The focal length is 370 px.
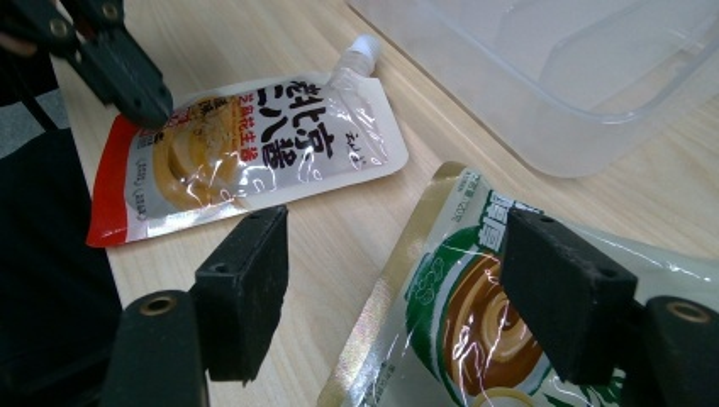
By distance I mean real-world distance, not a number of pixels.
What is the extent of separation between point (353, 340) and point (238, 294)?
9.0 cm

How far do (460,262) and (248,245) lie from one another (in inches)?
3.70

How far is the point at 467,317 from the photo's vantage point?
13.5cm

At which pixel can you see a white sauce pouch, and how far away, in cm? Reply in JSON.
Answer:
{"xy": [272, 144], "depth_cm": 18.3}

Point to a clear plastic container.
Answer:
(575, 77)

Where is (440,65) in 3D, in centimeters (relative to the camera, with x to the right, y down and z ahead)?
(4.2, -7.1, 19.0)

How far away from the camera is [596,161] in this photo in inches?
6.14

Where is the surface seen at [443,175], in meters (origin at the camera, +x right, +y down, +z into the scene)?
(0.037, -0.012, 0.163)

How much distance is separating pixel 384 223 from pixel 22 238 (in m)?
0.259

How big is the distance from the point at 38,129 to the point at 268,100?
136.9 cm

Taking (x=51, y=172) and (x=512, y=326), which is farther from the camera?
(x=51, y=172)

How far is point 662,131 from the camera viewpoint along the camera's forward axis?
17.9cm

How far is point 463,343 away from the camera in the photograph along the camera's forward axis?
0.132 m

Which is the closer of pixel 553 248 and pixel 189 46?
pixel 553 248

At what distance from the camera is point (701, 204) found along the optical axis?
159 millimetres

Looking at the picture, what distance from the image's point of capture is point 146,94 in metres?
0.155

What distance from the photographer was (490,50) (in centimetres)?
14.7

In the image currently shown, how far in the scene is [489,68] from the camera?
15.1 centimetres

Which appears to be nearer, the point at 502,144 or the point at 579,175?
the point at 579,175
